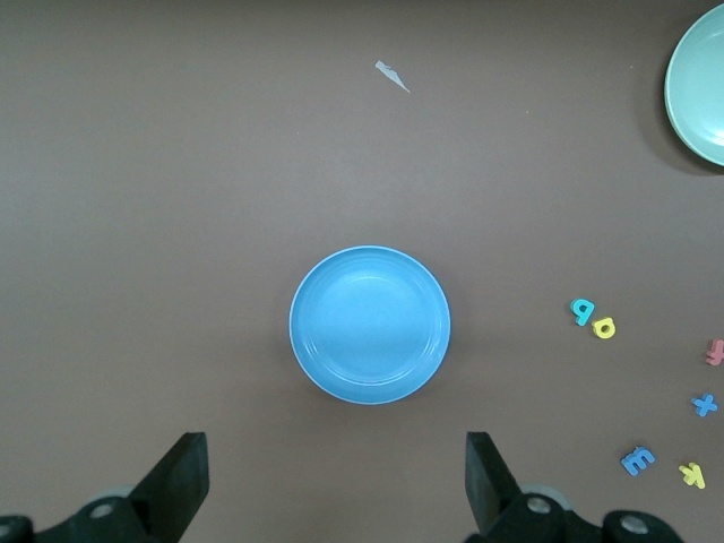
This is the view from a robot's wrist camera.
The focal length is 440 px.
**For this image, determine the depth of the point at 651,217. Reply in plain English.**
Roughly 54.6 centimeters.

**dist the point at 695,103 to the point at 640,499? Reply in plain English.**
Somewhere around 50.9 centimeters.

**What is the distance between the point at 114,96 and the point at 419,94, measured point to point? Reply in plain English.**
Roughly 38.3 centimeters in a straight line.

**Kindly provide the distance between the point at 55,444 and the point at 651,217. Reply in plain English.**
83.0 centimeters

